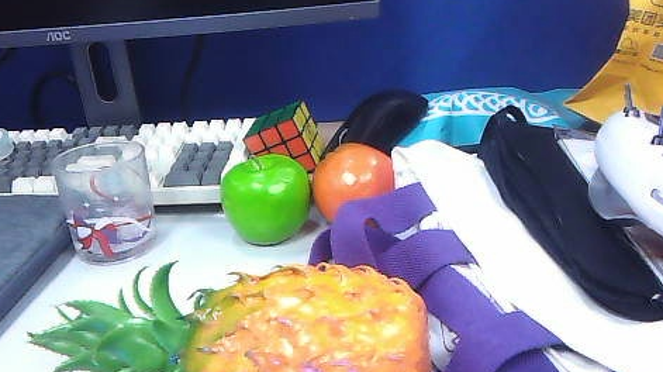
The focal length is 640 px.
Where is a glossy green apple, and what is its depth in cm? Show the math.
Pixel: (265, 197)
Endpoints: (260, 157), (274, 244)
Apparent span = √((274 − 260)² + (244 − 157)²) = 88 px
True span ≈ 7.8 cm
Depth = focal length × true span / apparent span = 640 × 7.8 / 88 = 56.7 cm
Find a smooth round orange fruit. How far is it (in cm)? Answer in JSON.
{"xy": [352, 176], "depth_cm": 53.3}
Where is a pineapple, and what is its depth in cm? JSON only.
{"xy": [313, 362], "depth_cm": 29.5}
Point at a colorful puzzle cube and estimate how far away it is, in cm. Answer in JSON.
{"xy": [286, 131], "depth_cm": 62.5}
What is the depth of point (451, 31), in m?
0.711
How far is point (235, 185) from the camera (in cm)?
55.0
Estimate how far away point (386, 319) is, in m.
0.305
